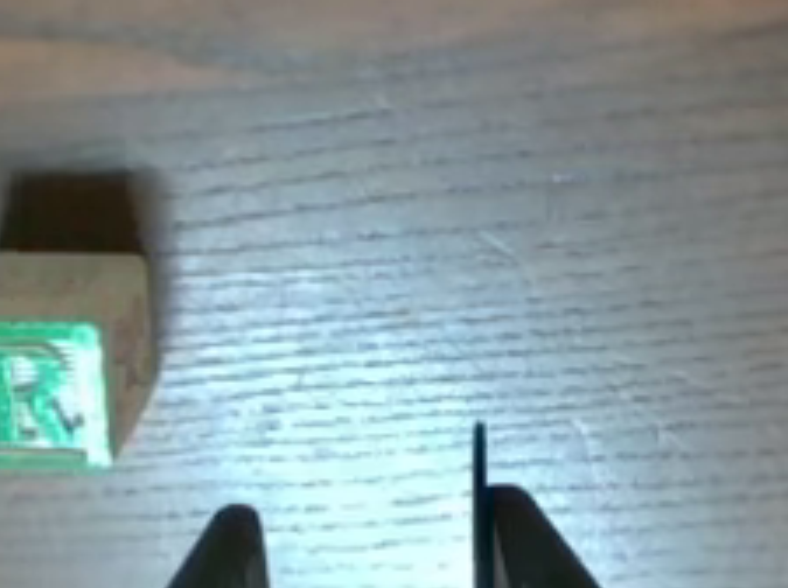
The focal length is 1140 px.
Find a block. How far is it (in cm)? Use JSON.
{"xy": [40, 337], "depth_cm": 18.5}
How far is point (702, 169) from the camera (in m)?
0.20
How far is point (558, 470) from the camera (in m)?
0.22
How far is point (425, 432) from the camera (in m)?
0.22
